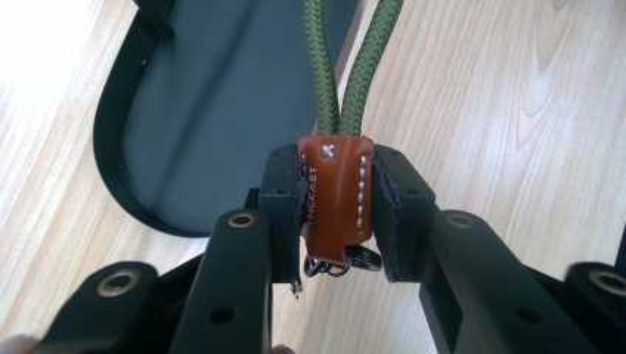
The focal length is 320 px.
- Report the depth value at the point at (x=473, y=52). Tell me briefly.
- Depth: 271 millimetres.
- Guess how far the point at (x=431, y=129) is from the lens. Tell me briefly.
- That's 264 millimetres.
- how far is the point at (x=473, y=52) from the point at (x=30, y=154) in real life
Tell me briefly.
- roughly 375 millimetres
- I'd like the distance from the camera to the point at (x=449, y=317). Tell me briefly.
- About 67 millimetres from the camera.
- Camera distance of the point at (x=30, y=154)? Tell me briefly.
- About 256 millimetres from the camera.
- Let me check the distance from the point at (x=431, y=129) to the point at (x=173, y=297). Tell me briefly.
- About 244 millimetres.
